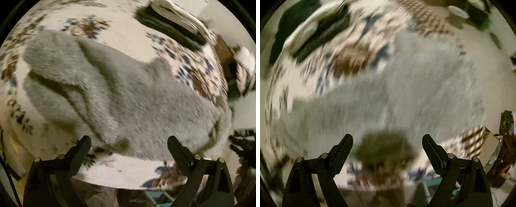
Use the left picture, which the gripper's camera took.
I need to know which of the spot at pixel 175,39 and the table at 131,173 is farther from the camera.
The spot at pixel 175,39.
